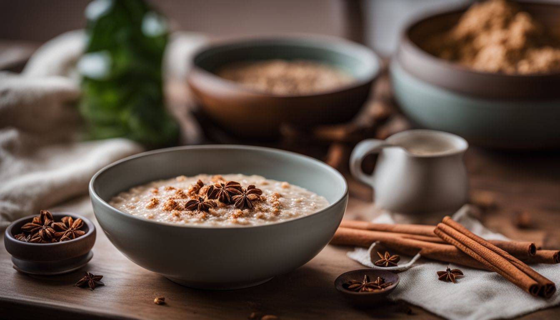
### Estimate the distance between the camera and the cinnamon stick at <431, 237>.
Options: 1.42 m | 0.66 m
0.66 m

### what depth is the white ceramic pitcher at
Options: 1.10 m | 0.70 m | 1.75 m
0.70 m

### From the camera, how far is the star anise on porridge at <224, 191>?
Options: 1.18 m | 0.60 m
0.60 m

### How far apart, point to point, are the bowl of grain at <219, 212> and the star anise on porridge at <224, 191>?
Options: 0.02 m | 0.03 m
0.02 m

### Kindly provide the distance between the cinnamon stick at <431, 237> and the dark brown bowl at <273, 106>.
Options: 0.13 m | 0.07 m | 0.22 m | 0.04 m
0.22 m

